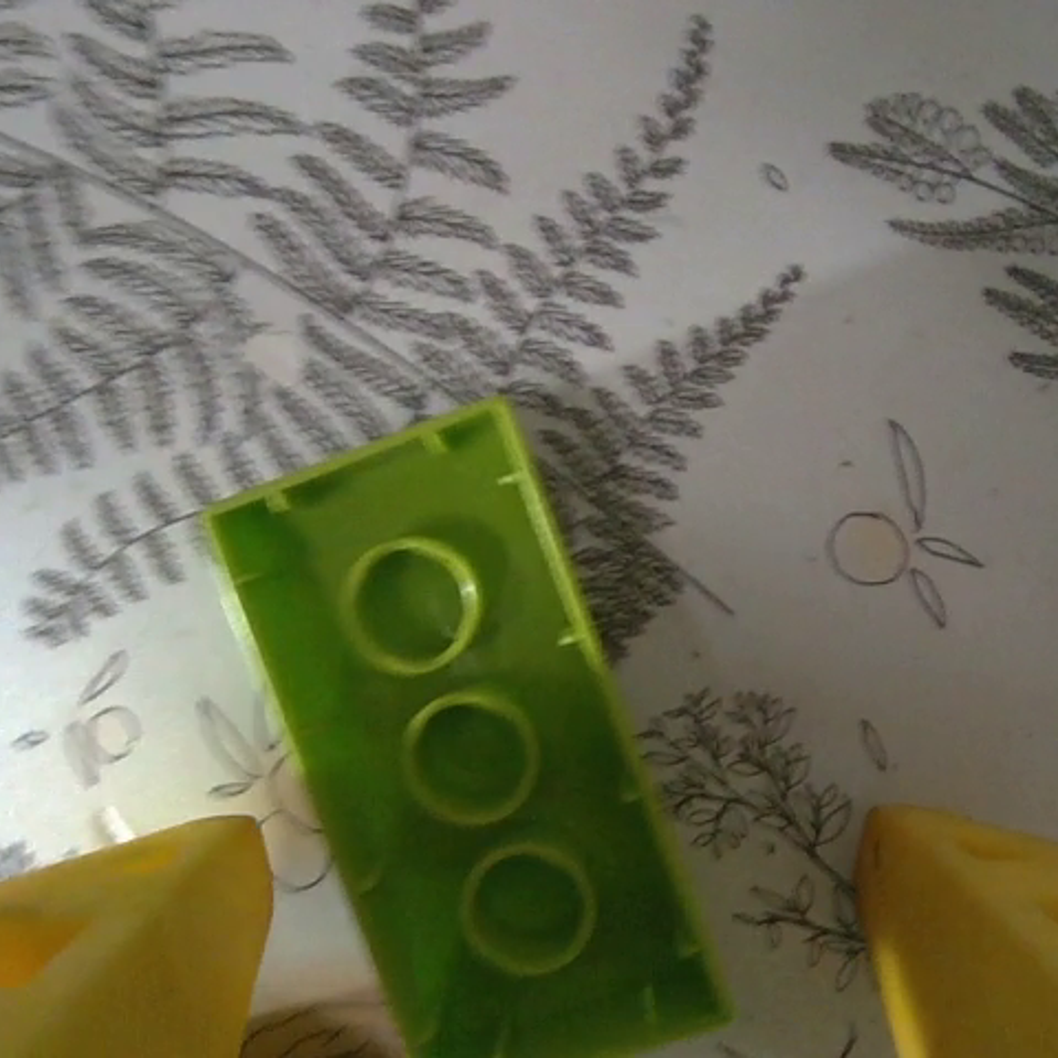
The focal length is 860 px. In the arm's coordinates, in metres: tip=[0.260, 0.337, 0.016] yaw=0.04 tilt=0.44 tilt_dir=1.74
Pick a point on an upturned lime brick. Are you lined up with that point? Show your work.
Upturned lime brick: at (470, 761)
Spot straight below the gripper: (563, 856)
Gap right in the picture ~ -0.009 m
Gap up in the picture ~ 0.011 m
Picture right, in the arm's axes = (cos(yaw), sin(yaw)) = (cos(0.04), sin(0.04)) = (0.999, 0.040)
Picture up, in the arm's axes = (-sin(yaw), cos(yaw)) = (-0.040, 0.999)
Move = gap right * picture right + gap up * picture up = -0.009 * (0.999, 0.040) + 0.011 * (-0.040, 0.999) = (-0.009, 0.011) m
Goal = tip + move = (0.260, 0.337) + (-0.009, 0.011) = (0.251, 0.348) m
Length of the move = sqrt((-0.009)**2 + 0.011**2) = 0.014 m
Lined up (within 0.02 m)? 0.014 < 0.02, so yes
